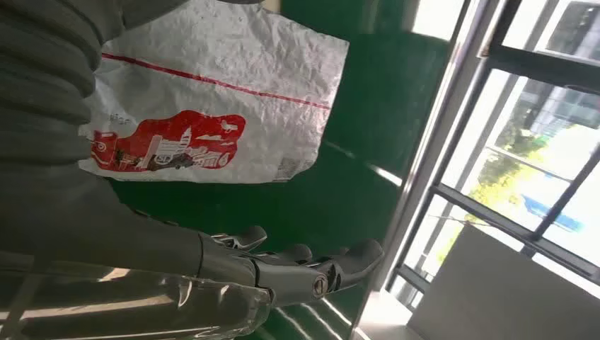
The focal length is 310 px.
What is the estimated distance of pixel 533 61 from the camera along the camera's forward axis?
209.8cm

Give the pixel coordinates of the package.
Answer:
(212,105)

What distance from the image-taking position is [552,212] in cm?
224.8

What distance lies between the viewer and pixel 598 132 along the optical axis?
1995mm

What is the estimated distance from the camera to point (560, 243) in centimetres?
225.3

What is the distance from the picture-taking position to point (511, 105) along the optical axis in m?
2.288

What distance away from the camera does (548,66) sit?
6.722ft

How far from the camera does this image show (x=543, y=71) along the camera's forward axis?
2069 millimetres

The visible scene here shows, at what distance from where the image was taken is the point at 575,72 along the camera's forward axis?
1963 millimetres
